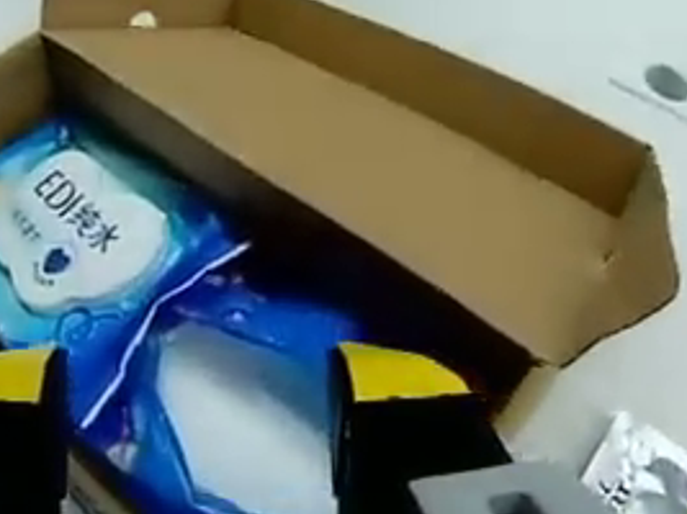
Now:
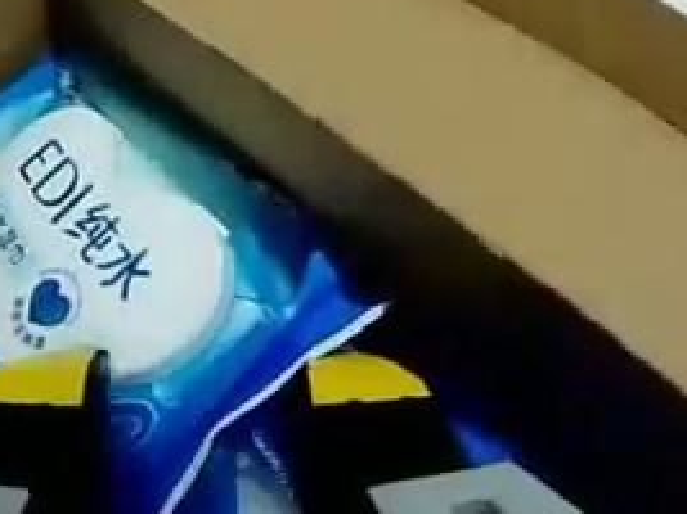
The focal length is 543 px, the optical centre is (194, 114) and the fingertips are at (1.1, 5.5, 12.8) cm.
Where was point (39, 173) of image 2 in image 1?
[48, 190]
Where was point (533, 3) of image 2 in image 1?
[399, 79]
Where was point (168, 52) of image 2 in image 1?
[136, 116]
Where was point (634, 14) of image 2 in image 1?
[477, 85]
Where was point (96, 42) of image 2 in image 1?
[86, 109]
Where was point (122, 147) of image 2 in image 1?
[104, 174]
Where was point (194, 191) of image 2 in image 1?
[150, 196]
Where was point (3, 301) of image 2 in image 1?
[25, 264]
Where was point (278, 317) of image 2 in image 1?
[190, 253]
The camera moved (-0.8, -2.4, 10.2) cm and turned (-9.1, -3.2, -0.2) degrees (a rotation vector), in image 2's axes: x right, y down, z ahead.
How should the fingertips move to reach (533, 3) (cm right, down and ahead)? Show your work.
Match in image 1: (399, 79)
Lens distortion: too large to triangulate
Depth ≈ 18.4 cm
Right of the camera ≈ 13.6 cm
Down from the camera ≈ -4.4 cm
Offset = (right, down, depth) − fingertips = (13.6, -4.4, 18.4) − (1.1, 5.5, 12.8) = (12.5, -9.9, 5.6) cm
Between the fingers? no
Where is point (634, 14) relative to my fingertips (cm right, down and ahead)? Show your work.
Match in image 1: (477, 85)
Lens distortion: too large to triangulate
Depth ≈ 15.0 cm
Right of the camera ≈ 16.3 cm
Down from the camera ≈ -3.7 cm
Offset = (right, down, depth) − fingertips = (16.3, -3.7, 15.0) − (1.1, 5.5, 12.8) = (15.2, -9.2, 2.2) cm
Between the fingers? no
